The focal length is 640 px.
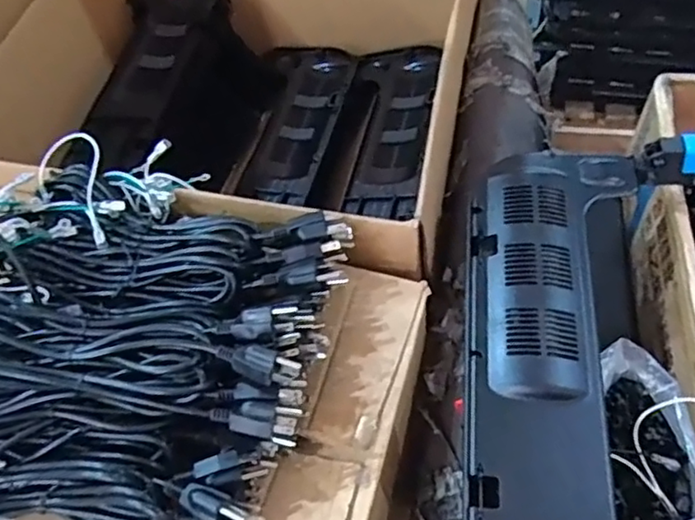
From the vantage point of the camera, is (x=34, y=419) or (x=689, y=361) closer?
(x=34, y=419)

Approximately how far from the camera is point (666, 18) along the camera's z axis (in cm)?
167.2

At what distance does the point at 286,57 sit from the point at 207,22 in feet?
0.460

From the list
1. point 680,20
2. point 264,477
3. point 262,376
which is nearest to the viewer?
point 262,376

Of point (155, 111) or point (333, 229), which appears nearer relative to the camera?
point (333, 229)

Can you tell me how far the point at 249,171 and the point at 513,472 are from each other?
600mm

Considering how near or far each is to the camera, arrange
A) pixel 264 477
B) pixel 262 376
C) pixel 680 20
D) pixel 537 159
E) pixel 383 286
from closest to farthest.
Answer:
pixel 262 376
pixel 264 477
pixel 383 286
pixel 537 159
pixel 680 20

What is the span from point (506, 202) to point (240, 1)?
668mm

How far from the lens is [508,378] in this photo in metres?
0.554

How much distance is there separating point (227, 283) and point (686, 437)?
0.439 metres

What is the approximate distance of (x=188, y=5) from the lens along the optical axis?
101.0 centimetres

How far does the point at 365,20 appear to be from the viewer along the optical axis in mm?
1071

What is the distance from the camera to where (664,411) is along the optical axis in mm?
606

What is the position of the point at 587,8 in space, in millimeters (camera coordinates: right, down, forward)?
(632, -662, 1673)

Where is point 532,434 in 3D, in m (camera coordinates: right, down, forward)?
(0.154, 0.146, 0.530)

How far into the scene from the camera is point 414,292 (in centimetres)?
59.9

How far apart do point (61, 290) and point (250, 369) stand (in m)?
0.216

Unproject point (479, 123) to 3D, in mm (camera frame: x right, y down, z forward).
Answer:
(163, -169, 784)

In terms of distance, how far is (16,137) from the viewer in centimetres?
82.7

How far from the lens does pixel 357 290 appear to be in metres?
0.613

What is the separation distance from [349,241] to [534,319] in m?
0.183

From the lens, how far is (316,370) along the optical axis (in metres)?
0.585

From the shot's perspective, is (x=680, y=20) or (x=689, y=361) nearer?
(x=689, y=361)
